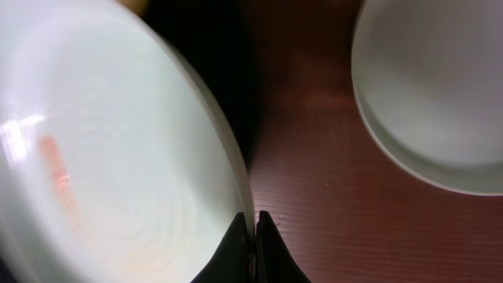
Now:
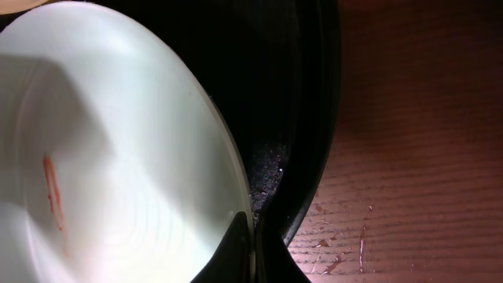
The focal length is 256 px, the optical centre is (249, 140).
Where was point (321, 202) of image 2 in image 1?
hidden
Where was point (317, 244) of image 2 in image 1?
hidden
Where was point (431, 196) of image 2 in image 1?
[305, 236]
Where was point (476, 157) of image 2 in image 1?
[337, 217]
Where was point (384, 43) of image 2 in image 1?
[293, 132]
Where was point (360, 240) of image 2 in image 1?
hidden
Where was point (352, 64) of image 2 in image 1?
[270, 141]
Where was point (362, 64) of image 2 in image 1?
[276, 143]
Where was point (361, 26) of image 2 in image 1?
[280, 117]
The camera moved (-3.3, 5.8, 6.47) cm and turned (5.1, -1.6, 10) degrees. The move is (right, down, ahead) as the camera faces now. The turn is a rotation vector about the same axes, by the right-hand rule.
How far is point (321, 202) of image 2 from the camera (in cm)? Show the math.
In image 1: hidden, so can't triangulate
Depth by eye: about 14.8 cm
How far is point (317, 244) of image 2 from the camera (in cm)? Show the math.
In image 1: hidden, so can't triangulate
Depth by eye: about 15.0 cm
